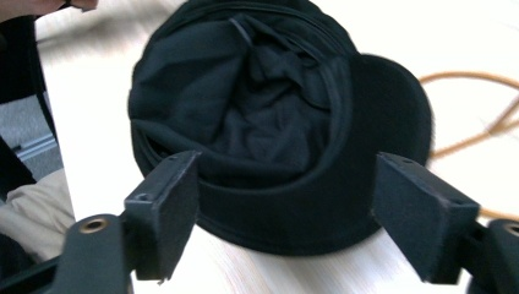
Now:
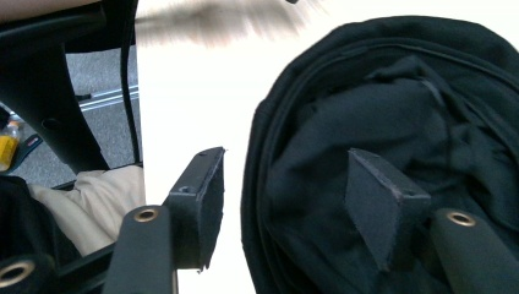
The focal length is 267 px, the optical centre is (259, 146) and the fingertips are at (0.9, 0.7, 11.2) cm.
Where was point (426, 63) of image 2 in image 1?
[252, 16]
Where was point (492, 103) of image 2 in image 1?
[300, 34]
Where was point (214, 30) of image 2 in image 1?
[111, 36]
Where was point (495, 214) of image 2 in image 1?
[311, 101]
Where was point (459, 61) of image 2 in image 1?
[271, 11]
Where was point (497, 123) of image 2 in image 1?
[308, 47]
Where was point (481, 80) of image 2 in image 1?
[289, 20]
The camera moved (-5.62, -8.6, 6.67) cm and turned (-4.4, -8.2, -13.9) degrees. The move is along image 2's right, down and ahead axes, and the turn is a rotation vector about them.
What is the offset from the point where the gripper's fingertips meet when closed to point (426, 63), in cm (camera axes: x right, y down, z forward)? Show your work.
Same point in image 1: (252, 16)
Lens distortion: small
Corrected for the turn = (252, 16) rotated by (4.4, 8.2, 13.9) degrees = (327, -5)
Parallax in x = 327 - 426 = -99 px
Pixels from centre = 327 - 259 = 68 px
Depth = (focal length * move right - pixels from centre * move ahead) / parallax = (267 * (-5.62) - 68 * 6.67) / (-99) = (-1500.54 - 453.56) / (-99) = -1954.1 / (-99) = 19.7 cm
Right of the camera: about 12.5 cm
Down from the camera: about -6.2 cm
Offset = (right, down, depth) - fingertips = (12.5, -6.2, 19.7) - (0.9, 0.7, 11.2) = (11.6, -6.9, 8.5) cm
Between the fingers? no
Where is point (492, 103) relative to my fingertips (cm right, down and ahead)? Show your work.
Same point in image 1: (300, 34)
Lens distortion: small
Corrected for the turn = (300, 34) rotated by (4.4, 8.2, 13.9) degrees = (373, 23)
Parallax in x = 373 - 492 = -119 px
Pixels from centre = 373 - 259 = 114 px
Depth = (focal length * move right - pixels from centre * move ahead) / parallax = (267 * (-5.62) - 114 * 6.67) / (-119) = (-1500.54 - 760.38) / (-119) = -2260.92 / (-119) = 19.0 cm
Right of the camera: about 16.8 cm
Down from the camera: about -3.1 cm
Offset = (right, down, depth) - fingertips = (16.8, -3.1, 19.0) - (0.9, 0.7, 11.2) = (15.9, -3.8, 7.8) cm
Between the fingers? no
